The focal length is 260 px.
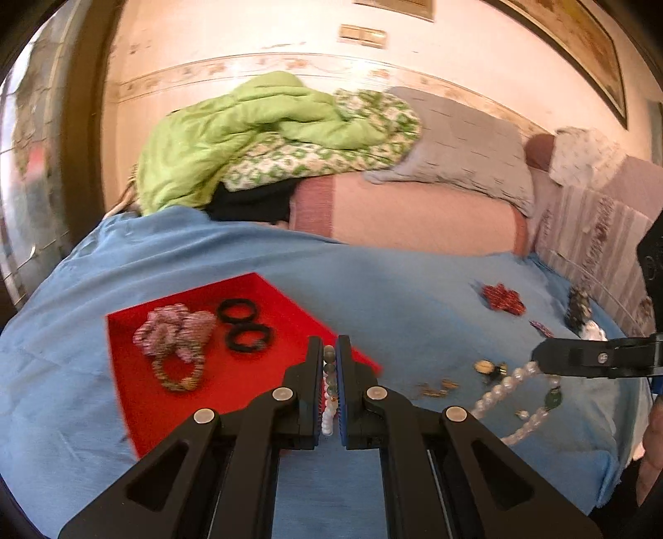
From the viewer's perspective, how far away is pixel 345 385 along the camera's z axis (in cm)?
8.2

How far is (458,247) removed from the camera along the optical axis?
695 millimetres

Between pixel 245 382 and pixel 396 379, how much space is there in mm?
170

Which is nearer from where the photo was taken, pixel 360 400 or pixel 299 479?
pixel 360 400

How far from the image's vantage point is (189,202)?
0.565 meters

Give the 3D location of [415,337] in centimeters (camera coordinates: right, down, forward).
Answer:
(12.3, 8.7, 34.4)

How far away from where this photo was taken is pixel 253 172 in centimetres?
60.1

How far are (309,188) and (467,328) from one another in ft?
1.652

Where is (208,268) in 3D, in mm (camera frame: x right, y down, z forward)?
(-213, -15, 412)

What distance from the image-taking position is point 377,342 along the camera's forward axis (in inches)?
12.97

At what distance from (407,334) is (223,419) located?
1.038 ft

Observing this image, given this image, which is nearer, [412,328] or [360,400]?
[360,400]

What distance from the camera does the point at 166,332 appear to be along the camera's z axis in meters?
0.237

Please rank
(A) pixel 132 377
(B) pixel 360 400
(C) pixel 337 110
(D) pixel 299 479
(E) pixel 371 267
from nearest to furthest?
(B) pixel 360 400, (D) pixel 299 479, (A) pixel 132 377, (E) pixel 371 267, (C) pixel 337 110

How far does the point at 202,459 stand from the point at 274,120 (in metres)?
0.719

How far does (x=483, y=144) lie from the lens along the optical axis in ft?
2.157

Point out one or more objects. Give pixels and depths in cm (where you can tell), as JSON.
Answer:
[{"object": "pink scrunchie", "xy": [172, 327], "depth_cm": 24.4}, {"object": "blue bedspread", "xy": [414, 298], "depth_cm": 43.9}, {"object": "red tray", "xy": [137, 419], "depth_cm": 16.0}, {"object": "red bow", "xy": [502, 297], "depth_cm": 41.7}, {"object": "sparkly clip", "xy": [541, 327], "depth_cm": 36.7}, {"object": "small white bead bracelet", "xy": [328, 409]}]

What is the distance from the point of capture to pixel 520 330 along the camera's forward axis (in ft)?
1.212
